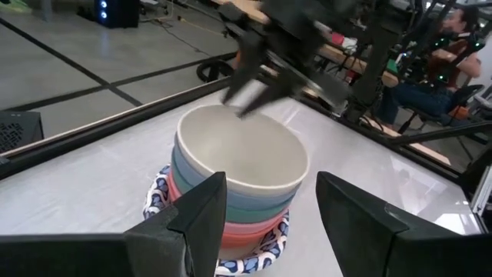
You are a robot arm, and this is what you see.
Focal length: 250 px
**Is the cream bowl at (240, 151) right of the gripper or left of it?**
Left.

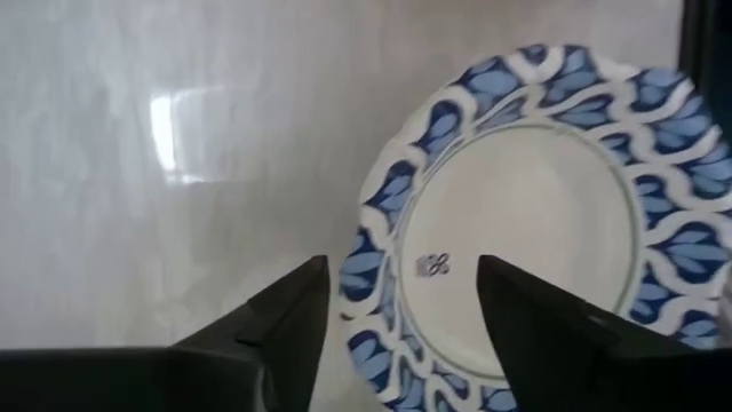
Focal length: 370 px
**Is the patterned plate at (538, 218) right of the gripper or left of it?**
Right.

